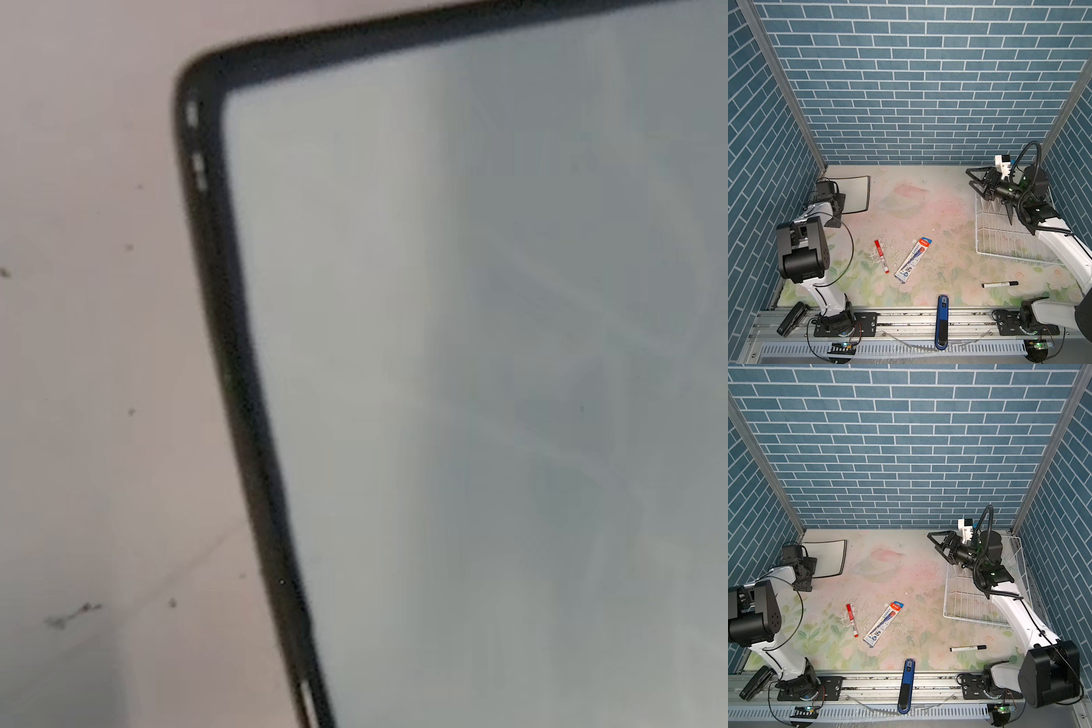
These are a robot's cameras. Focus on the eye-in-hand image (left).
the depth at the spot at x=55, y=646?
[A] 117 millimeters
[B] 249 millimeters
A
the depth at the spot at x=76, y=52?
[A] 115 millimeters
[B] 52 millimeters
A
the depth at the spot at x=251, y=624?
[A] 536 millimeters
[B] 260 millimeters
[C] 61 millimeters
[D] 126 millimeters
D
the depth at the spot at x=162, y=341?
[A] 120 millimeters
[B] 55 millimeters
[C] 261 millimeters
A
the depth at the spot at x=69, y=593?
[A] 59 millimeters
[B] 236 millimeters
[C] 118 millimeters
C
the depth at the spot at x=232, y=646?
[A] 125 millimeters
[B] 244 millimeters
A
